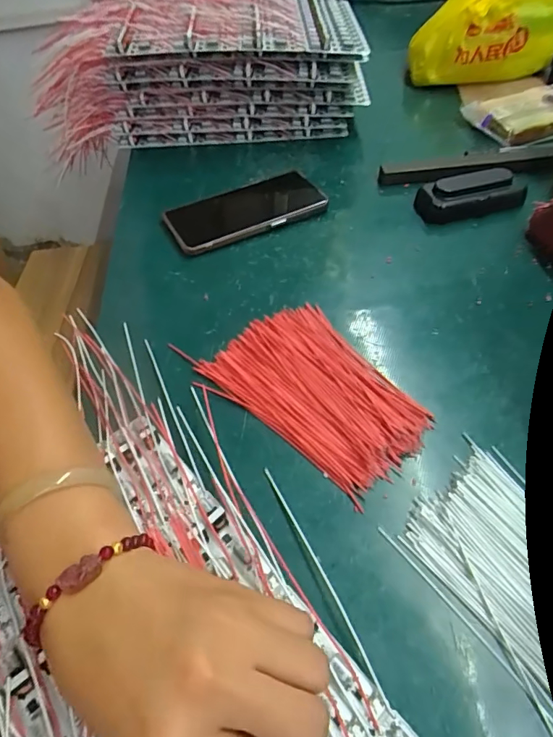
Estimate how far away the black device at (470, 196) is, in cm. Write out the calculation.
Opposite edges: (413, 207), (527, 185)
True span across the line of sight: about 12.0 cm
Span in pixels = sqrt((527 - 413)^2 + (207 - 185)^2) = 116 px
Focal length: about 460 px
Distance = focal length * true span / span in pixels = 460 * 12.0 / 116 = 47.6 cm
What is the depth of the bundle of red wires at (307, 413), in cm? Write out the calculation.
Opposite edges: (169, 345), (432, 423)
True span across the line of sight: about 20.1 cm
Span in pixels = sqrt((432 - 169)^2 + (423 - 345)^2) = 274 px
Distance = focal length * true span / span in pixels = 460 * 20.1 / 274 = 33.7 cm
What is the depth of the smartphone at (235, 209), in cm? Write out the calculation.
Opposite edges: (171, 236), (318, 188)
True span across the line of sight: about 16.4 cm
Span in pixels = sqrt((318 - 171)^2 + (236 - 188)^2) = 155 px
Distance = focal length * true span / span in pixels = 460 * 16.4 / 155 = 48.7 cm
